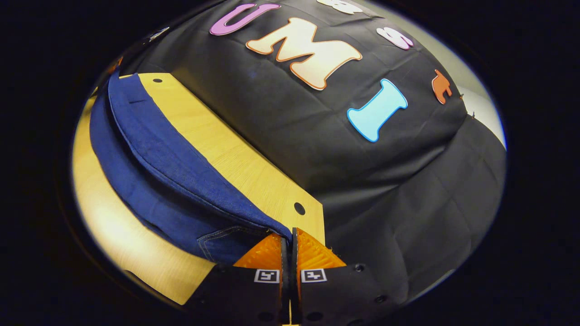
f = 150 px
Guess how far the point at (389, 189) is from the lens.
25.8 inches
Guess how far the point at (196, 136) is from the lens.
13.7 inches
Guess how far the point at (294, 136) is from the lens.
19.3 inches
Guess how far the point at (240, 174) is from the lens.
16.0 inches
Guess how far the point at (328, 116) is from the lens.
17.2 inches
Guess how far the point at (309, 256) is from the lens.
3.3 inches
